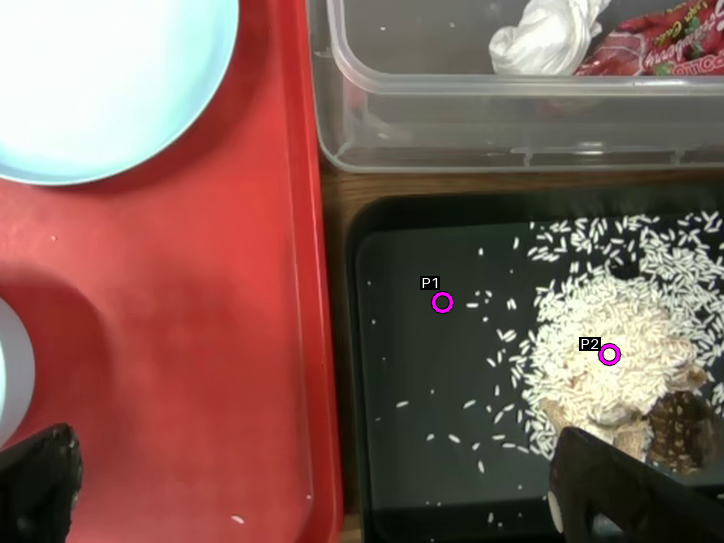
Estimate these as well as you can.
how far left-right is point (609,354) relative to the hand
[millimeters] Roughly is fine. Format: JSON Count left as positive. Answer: {"left_mm": -154}
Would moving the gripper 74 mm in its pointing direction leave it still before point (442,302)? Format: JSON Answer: {"estimate": true}
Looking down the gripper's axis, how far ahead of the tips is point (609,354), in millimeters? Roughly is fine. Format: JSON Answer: {"estimate_mm": 145}
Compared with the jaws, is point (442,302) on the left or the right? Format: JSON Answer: {"estimate": "right"}
